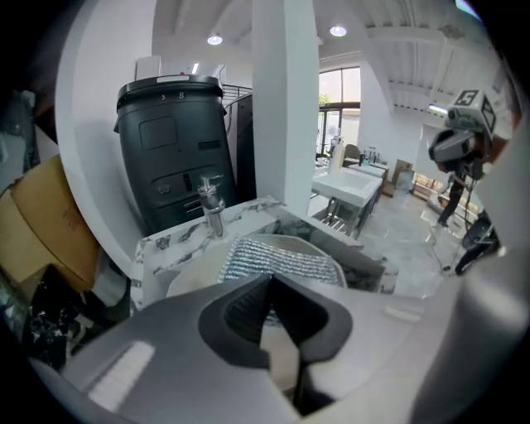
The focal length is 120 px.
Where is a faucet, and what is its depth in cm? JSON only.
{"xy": [212, 202], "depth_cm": 27.4}
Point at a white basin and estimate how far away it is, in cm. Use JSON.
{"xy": [349, 180], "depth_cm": 83.1}
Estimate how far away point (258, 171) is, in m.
0.650
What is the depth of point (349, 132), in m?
3.811
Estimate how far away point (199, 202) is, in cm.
61.3
